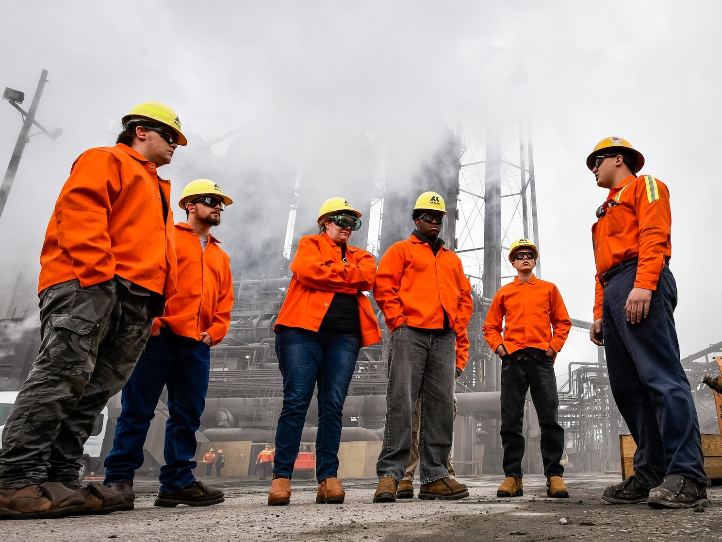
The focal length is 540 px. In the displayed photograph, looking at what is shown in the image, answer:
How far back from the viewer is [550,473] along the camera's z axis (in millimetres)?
3358

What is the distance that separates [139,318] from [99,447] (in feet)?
28.9

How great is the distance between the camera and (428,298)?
327cm

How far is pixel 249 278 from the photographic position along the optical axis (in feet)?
82.7

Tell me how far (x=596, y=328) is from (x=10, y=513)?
9.39 ft

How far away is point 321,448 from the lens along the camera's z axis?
2.99 metres

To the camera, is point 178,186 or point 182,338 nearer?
point 182,338

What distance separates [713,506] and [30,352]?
21333 mm

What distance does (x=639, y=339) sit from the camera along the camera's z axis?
2.57 metres

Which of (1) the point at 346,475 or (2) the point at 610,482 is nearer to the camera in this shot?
(2) the point at 610,482

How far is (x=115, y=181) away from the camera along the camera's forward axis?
7.20 ft

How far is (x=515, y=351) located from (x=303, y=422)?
1538 mm

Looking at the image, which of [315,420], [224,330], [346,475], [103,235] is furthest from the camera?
[315,420]

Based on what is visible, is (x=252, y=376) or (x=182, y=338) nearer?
(x=182, y=338)

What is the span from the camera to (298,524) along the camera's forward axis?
1.79 meters

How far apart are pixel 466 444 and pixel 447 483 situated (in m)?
15.7

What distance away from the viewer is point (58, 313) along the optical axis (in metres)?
1.97

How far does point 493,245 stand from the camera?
2174 centimetres

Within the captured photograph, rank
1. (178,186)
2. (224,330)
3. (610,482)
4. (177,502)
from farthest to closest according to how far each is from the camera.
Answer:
(178,186)
(610,482)
(224,330)
(177,502)

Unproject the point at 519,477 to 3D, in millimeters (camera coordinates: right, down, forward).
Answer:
(1004, 1305, 3457)

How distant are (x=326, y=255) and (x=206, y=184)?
0.86 meters

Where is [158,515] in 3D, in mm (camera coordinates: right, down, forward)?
(-789, 952, 2109)

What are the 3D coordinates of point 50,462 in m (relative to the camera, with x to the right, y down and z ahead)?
(-1.18, 0.72, 2.04)
